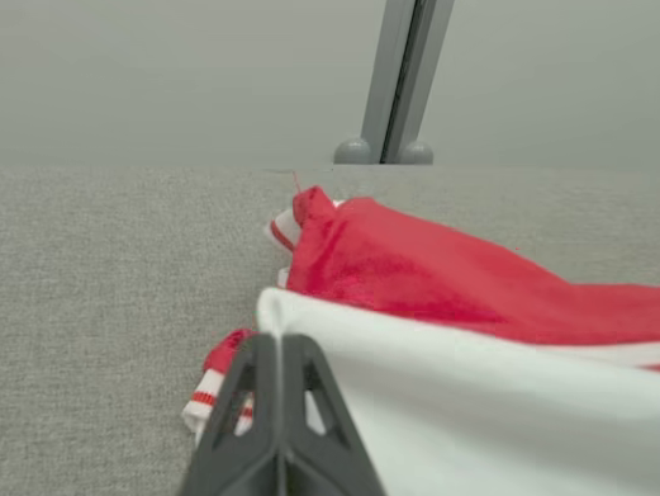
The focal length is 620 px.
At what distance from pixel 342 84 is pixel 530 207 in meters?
0.379

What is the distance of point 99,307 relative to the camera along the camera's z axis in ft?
0.701

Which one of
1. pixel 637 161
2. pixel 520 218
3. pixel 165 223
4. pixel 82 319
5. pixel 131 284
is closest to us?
pixel 82 319

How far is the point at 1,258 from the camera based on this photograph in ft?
0.769

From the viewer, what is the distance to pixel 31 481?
0.151 meters

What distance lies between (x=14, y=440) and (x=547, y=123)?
0.705 metres

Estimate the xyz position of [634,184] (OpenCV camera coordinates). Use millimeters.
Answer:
(179, -36, 380)

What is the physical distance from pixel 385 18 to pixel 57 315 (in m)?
0.518

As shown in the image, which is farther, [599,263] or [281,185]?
[281,185]

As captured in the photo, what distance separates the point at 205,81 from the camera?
2.064 feet

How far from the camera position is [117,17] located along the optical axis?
0.577 meters

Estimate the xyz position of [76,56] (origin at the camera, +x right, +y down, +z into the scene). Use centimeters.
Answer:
(-23.7, -17.9, 58.6)

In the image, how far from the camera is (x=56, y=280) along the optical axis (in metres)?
0.226

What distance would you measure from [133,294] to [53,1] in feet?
1.453

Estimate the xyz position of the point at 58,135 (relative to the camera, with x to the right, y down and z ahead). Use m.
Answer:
(-0.272, -0.113, 0.622)

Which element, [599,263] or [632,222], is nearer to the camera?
[599,263]

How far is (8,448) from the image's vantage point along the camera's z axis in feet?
0.522

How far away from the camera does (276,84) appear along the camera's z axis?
0.649 metres

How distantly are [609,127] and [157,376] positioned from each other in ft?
2.364

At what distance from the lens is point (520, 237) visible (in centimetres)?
29.5

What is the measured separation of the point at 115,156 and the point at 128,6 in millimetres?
149

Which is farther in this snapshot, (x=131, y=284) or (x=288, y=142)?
(x=288, y=142)

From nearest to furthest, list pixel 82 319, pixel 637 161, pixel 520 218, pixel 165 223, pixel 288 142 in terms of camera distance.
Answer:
1. pixel 82 319
2. pixel 165 223
3. pixel 520 218
4. pixel 288 142
5. pixel 637 161
